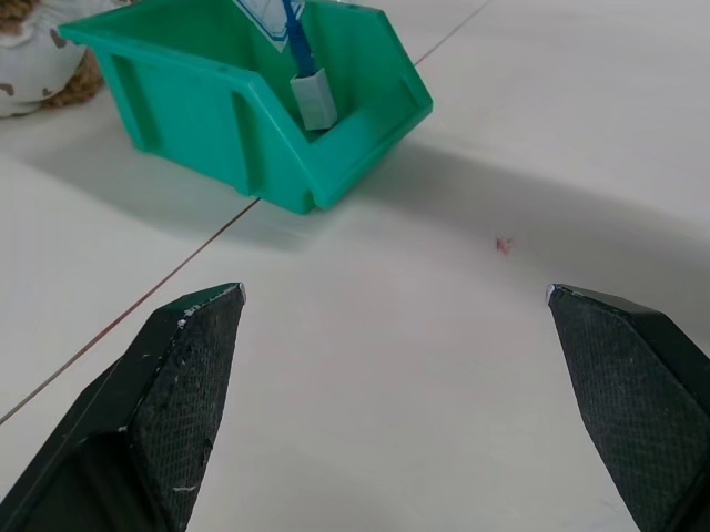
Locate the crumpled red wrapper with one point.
not found
